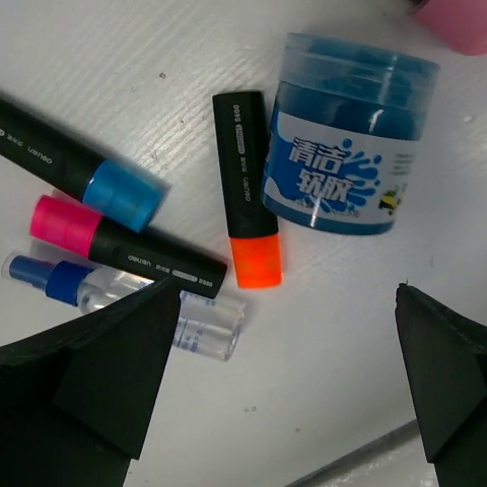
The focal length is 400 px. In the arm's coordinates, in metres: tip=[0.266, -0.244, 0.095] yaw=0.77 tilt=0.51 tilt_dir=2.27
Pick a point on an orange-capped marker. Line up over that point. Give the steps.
Orange-capped marker: pixel (238, 112)
Going straight down, the gripper lands at: (285, 223)
Gap right in the image ≈ -0.021 m
Gap up in the image ≈ 0.061 m
Image right, in the arm's axes = (cos(yaw), sin(yaw)) = (cos(0.77), sin(0.77)) = (0.718, 0.696)
Image up, in the arm's axes = (-sin(yaw), cos(yaw)) = (-0.696, 0.718)
Move = gap right * image right + gap up * image up = -0.021 * (0.718, 0.696) + 0.061 * (-0.696, 0.718) = (-0.058, 0.029) m
Goal = tip + move = (0.266, -0.244) + (-0.058, 0.029) = (0.208, -0.215) m
Length of the move = sqrt((-0.058)^2 + 0.029^2) = 0.065 m
Lined up to begin with (within 0.02 m)? 0.065 >= 0.02, so no
